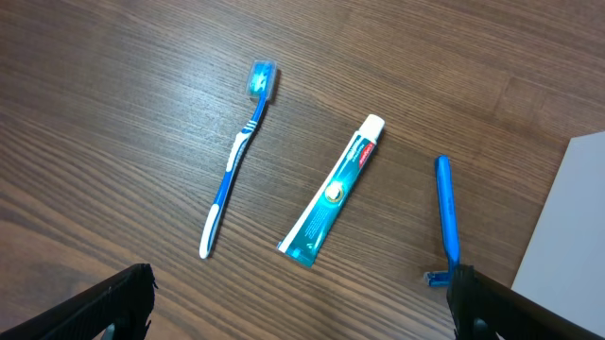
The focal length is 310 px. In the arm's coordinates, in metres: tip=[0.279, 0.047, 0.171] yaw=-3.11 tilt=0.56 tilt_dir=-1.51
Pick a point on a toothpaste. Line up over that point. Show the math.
Toothpaste: pixel (299, 246)
Where the gripper would land: (305, 230)
Offset right in the image ≈ -0.005 m
Offset up in the image ≈ -0.014 m
Image right, in the arm's axes = (cos(yaw), sin(yaw)) = (cos(-3.11), sin(-3.11)) = (-1.000, -0.032)
Image up, in the arm's axes = (-sin(yaw), cos(yaw)) = (0.032, -1.000)
Move = offset right × image right + offset up × image up = -0.005 × (-1.000, -0.032) + (-0.014) × (0.032, -1.000) = (0.005, 0.014) m
Target = tip + move = (0.279, 0.047) + (0.005, 0.014) = (0.284, 0.061) m
Distance to move = √(0.005² + 0.014²) = 0.015 m
Lined up before the move (within 0.02 m)? 0.015 < 0.02, so yes
